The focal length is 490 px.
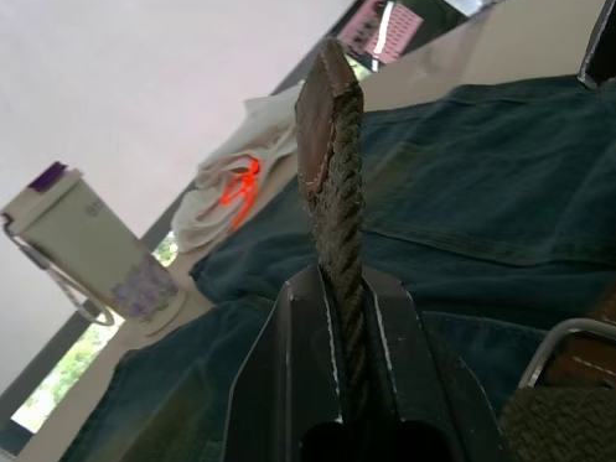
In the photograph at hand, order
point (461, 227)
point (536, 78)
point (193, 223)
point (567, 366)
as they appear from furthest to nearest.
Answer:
1. point (193, 223)
2. point (536, 78)
3. point (461, 227)
4. point (567, 366)

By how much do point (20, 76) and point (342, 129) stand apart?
86.4 centimetres

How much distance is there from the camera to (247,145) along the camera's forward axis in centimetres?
70.3

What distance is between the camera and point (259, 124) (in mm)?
709

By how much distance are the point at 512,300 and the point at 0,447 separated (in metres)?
0.71

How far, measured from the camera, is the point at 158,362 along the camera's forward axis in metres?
0.42

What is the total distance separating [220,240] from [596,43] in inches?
18.80

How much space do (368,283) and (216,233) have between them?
536 mm

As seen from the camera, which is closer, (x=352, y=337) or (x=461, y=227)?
(x=352, y=337)

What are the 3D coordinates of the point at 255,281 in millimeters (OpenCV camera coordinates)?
(-42, 42, 391)

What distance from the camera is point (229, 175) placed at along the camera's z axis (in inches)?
26.87

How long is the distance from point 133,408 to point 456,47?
1.677 feet

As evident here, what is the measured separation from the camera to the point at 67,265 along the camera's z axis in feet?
1.51

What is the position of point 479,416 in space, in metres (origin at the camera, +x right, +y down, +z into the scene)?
(0.021, 0.023, 0.060)

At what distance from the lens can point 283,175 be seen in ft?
2.04

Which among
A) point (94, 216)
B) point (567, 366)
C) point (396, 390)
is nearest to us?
point (396, 390)

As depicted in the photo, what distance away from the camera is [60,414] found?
0.50 meters

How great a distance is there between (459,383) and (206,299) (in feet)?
1.41

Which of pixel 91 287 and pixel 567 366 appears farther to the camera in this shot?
pixel 91 287

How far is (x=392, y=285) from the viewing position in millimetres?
76

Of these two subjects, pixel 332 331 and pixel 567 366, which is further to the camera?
pixel 567 366

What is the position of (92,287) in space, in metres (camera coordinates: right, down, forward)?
(-0.212, 0.056, 0.470)

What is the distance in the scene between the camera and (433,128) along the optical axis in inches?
16.62
